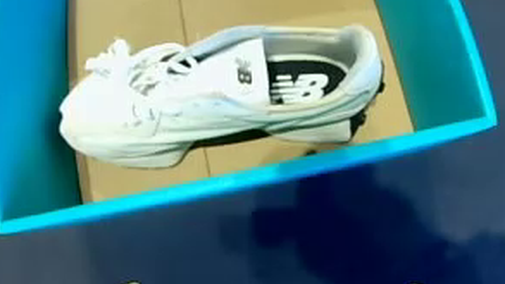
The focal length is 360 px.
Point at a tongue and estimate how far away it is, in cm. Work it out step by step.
Position in the image: (235, 73)
Edges: (195, 71), (266, 71)
Size in pixels = 266 − 195 = 71 px
Actual size ≈ 5.2 cm
Distance = focal length × actual size / size in pixels = 360 × 5.2 / 71 = 26.4 cm
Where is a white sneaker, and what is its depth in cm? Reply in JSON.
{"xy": [295, 85], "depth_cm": 31.3}
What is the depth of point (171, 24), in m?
0.361
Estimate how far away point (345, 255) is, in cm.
34.5
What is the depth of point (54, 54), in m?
0.330
